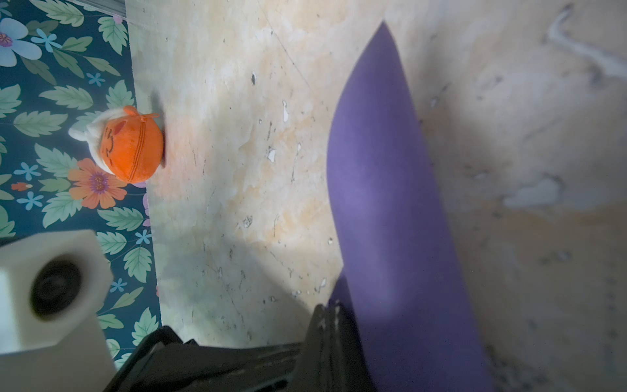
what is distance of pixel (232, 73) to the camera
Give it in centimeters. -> Around 15.2 cm.
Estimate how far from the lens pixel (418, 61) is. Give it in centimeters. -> Looks like 6.7 cm.
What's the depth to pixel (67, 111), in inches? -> Its depth is about 18.5 in.
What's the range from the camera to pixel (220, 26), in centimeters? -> Pixel (220, 26) sits about 16.0 cm away.
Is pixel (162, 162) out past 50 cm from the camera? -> no
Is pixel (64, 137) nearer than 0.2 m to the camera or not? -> no
